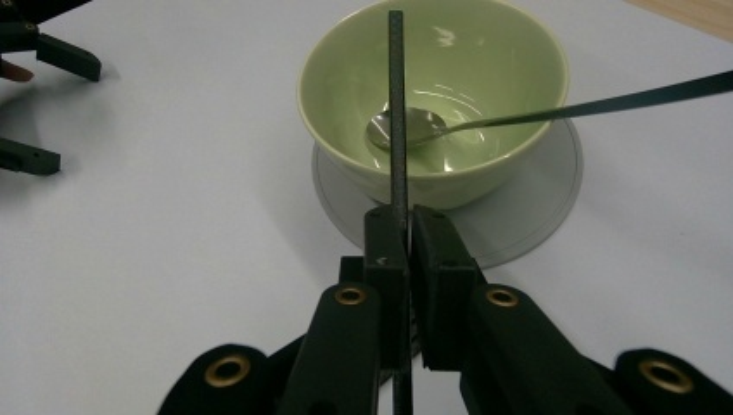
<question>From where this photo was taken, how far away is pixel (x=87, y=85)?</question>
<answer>It's 31.4 centimeters away.</answer>
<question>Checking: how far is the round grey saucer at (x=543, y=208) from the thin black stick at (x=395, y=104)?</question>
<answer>It's about 12.1 centimeters.</answer>
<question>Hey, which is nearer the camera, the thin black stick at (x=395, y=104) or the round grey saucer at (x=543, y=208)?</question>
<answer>I'd say the thin black stick.</answer>
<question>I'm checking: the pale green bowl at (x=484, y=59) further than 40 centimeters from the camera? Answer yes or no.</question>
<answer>No</answer>
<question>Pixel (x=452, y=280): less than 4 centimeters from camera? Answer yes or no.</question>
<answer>No</answer>
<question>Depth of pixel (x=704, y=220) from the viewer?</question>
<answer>Pixel (x=704, y=220) sits about 19.1 centimeters away.</answer>
